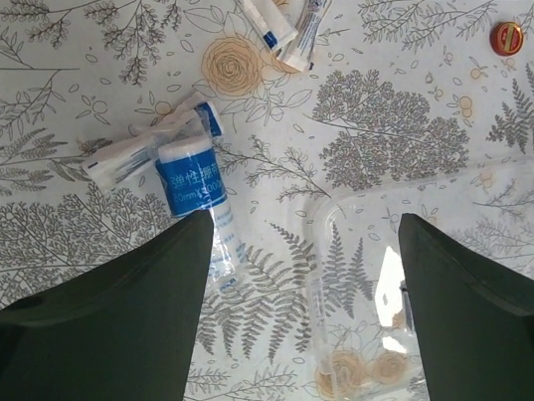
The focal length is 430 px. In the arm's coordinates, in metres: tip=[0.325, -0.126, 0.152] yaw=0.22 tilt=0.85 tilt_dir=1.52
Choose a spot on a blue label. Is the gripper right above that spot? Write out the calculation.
Blue label: pixel (195, 191)
Going straight down, the gripper lands at: (247, 180)
Gap right in the picture: about -0.035 m
Gap up in the picture: about -0.002 m
Picture right, in the arm's axes = (cos(yaw), sin(yaw)) = (cos(0.22), sin(0.22)) = (0.976, 0.218)
Picture up, in the arm's axes = (-sin(yaw), cos(yaw)) = (-0.218, 0.976)
Move = gap right * picture right + gap up * picture up = -0.035 * (0.976, 0.218) + (-0.002) * (-0.218, 0.976) = (-0.034, -0.010) m
Goal = tip + move = (0.325, -0.126) + (-0.034, -0.010) = (0.291, -0.136) m
Length of the move = sqrt((-0.034)^2 + (-0.010)^2) = 0.035 m
Lined up (within 0.02 m)? 0.035 >= 0.02, so no
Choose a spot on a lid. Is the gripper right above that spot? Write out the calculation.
Lid: pixel (499, 207)
Going straight down, the gripper lands at: (247, 180)
Gap right in the picture: about 0.205 m
Gap up in the picture: about -0.027 m
Picture right, in the arm's axes = (cos(yaw), sin(yaw)) = (cos(0.22), sin(0.22)) = (0.976, 0.218)
Picture up, in the arm's axes = (-sin(yaw), cos(yaw)) = (-0.218, 0.976)
Move = gap right * picture right + gap up * picture up = 0.205 * (0.976, 0.218) + (-0.027) * (-0.218, 0.976) = (0.206, 0.018) m
Goal = tip + move = (0.325, -0.126) + (0.206, 0.018) = (0.531, -0.108) m
Length of the move = sqrt(0.206^2 + 0.018^2) = 0.207 m
Lined up (within 0.02 m)? 0.207 >= 0.02, so no
